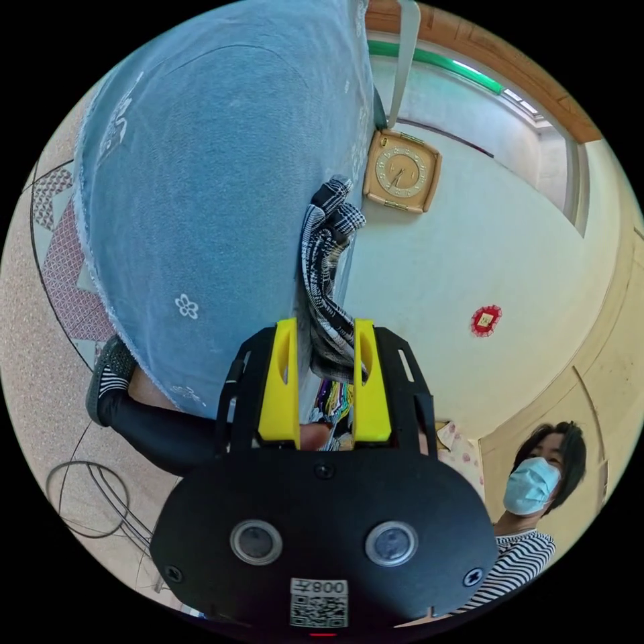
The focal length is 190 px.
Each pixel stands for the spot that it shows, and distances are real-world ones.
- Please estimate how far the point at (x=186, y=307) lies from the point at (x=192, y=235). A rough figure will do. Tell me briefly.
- Straight line: 6 centimetres.
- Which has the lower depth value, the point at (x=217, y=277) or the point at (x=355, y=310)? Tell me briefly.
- The point at (x=217, y=277).
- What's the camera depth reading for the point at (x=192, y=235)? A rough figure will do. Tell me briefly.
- Estimated at 9 centimetres.
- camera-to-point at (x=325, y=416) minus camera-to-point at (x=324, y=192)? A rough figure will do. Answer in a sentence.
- The point at (x=325, y=416) is 86 centimetres farther back.
